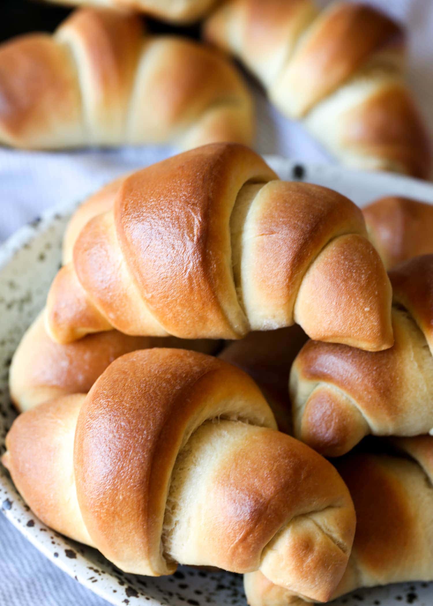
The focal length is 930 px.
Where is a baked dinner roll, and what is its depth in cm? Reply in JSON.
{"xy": [223, 257], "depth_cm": 27.4}
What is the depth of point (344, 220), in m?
0.284
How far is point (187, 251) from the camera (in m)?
0.270
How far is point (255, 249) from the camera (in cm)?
27.7
